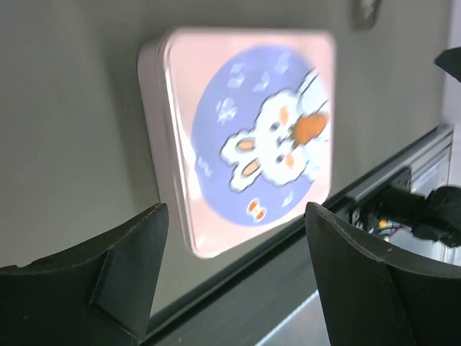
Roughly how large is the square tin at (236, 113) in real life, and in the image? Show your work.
Real size: about 18.6 cm
Edges: (236, 29), (236, 245)
Apparent size = 245 - 29 = 216 px
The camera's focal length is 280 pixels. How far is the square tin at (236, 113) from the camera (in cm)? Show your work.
Distance from the camera = focal length * real size / apparent size = 280 * 18.6 / 216 = 24.1 cm
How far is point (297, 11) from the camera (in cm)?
32.3
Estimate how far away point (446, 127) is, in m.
0.659
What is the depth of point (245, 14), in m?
0.286
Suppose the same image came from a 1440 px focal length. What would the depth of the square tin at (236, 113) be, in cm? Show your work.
Distance from the camera = focal length * real size / apparent size = 1440 * 18.6 / 216 = 124.0 cm
